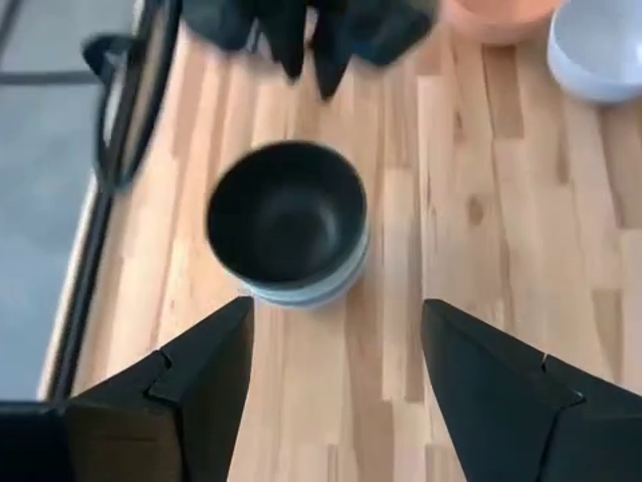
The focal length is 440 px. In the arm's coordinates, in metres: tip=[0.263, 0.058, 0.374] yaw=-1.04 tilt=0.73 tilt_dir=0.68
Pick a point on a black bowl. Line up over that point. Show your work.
Black bowl: pixel (286, 217)
Spot straight below the gripper: (368, 390)
Offset right in the image ≈ -0.071 m
Offset up in the image ≈ 0.163 m
Image right, in the arm's axes = (cos(yaw), sin(yaw)) = (cos(-1.04), sin(-1.04)) = (0.506, -0.862)
Image up, in the arm's axes = (-sin(yaw), cos(yaw)) = (0.862, 0.506)
Move = offset right · image right + offset up · image up = -0.071 · (0.506, -0.862) + 0.163 · (0.862, 0.506) = (0.105, 0.144) m
Target = tip + move = (0.263, 0.058) + (0.105, 0.144) = (0.368, 0.202) m
Distance to move = √(0.105² + 0.144²) = 0.178 m
Lined up before moving (within 0.02 m)? 0.178 ≥ 0.02, so no
